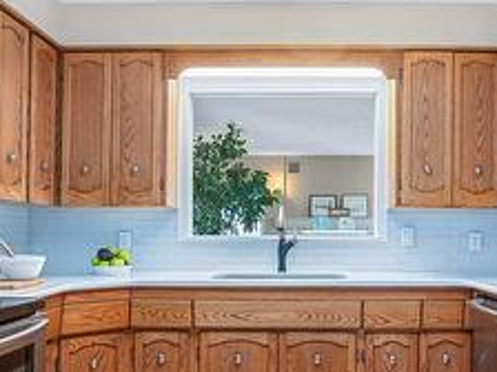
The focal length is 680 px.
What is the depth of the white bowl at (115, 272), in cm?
368.0
